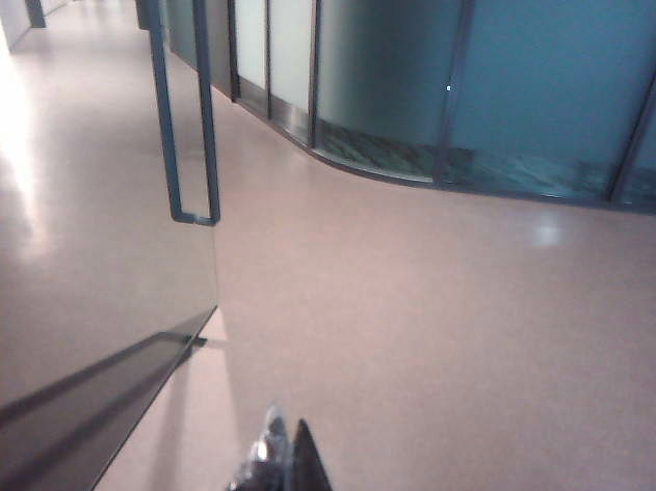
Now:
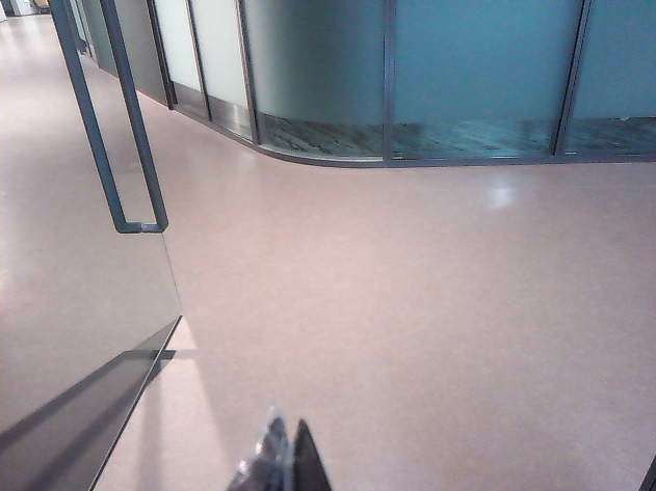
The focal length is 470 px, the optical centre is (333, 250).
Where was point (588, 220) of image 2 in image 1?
[635, 274]
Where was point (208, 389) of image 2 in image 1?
[232, 381]
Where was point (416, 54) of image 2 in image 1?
[482, 81]
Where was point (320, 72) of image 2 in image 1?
[384, 86]
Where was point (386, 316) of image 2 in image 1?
[413, 338]
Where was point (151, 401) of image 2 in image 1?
[178, 384]
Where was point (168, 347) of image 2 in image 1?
[201, 334]
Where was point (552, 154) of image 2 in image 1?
[607, 199]
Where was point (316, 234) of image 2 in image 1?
[356, 245]
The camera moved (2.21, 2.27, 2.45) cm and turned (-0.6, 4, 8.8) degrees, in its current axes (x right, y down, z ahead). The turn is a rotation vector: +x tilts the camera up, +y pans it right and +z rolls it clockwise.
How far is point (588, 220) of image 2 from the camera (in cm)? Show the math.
Same point in image 1: (635, 274)
Lens distortion: small
Corrected for the turn = (635, 274) rotated by (0.6, -4, -8.8) degrees = (590, 226)
Shift in y = 226 - 220 = 6 px, too small to triangulate
Estimated depth ~ 199.3 cm
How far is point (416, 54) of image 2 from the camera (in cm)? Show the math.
Same point in image 1: (482, 81)
Lens distortion: small
Corrected for the turn = (482, 81) rotated by (0.6, -4, -8.8) degrees = (420, 60)
Shift in y = 60 - 54 = 6 px, too small to triangulate
Estimated depth ~ 227.2 cm
